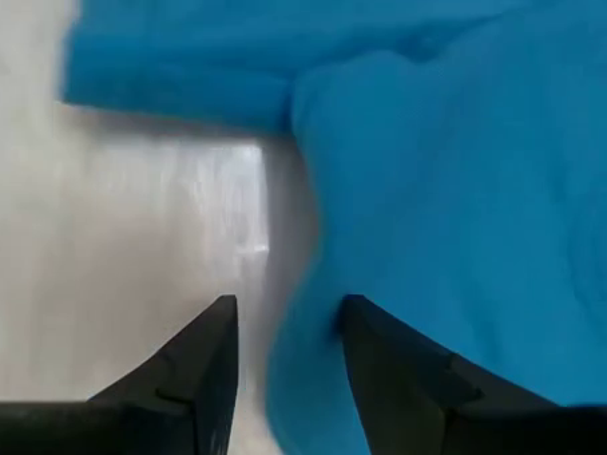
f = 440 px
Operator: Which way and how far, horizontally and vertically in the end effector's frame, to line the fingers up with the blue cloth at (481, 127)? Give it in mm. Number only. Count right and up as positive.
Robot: 61, 42
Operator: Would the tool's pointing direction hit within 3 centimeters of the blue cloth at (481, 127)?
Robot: no
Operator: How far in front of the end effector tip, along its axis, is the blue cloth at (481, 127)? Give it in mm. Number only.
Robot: 41
